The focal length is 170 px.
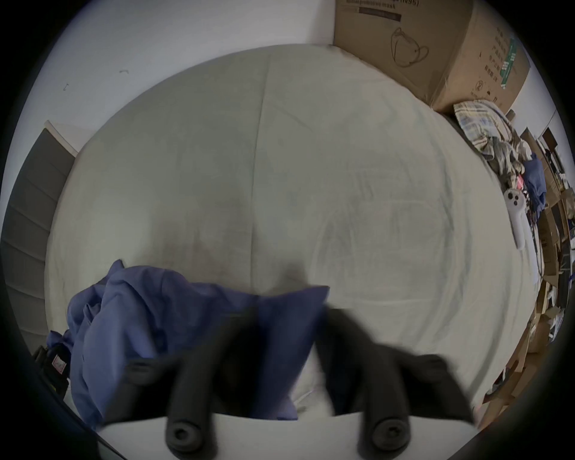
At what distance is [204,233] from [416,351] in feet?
0.754

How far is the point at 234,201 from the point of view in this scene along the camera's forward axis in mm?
156

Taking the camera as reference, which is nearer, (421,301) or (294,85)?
(421,301)

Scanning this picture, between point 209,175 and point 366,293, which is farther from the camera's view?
point 209,175

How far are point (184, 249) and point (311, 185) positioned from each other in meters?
0.136

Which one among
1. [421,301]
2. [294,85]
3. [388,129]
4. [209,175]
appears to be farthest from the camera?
[294,85]

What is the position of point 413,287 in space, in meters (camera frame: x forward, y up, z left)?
(0.122, -0.052, -0.114)

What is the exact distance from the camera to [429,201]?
0.149m

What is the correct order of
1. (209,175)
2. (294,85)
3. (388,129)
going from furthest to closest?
(294,85) > (388,129) > (209,175)

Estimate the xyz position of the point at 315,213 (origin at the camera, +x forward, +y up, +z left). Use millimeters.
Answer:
(149, 15, -24)

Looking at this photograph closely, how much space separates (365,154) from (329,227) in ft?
0.344

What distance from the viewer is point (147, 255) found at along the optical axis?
0.464 feet

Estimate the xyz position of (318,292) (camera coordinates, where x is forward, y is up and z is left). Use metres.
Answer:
(0.122, -0.047, -0.023)

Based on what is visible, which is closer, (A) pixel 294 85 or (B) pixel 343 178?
(B) pixel 343 178

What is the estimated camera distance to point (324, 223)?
0.145 metres

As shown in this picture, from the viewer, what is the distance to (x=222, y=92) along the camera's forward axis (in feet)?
0.798

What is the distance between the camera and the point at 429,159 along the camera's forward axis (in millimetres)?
171

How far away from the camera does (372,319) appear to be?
0.116m

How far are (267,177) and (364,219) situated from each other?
0.334ft

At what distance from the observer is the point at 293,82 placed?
0.242 m

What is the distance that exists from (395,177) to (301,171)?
10.7 centimetres

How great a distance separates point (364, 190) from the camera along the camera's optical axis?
155 millimetres

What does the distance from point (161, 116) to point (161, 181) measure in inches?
8.73
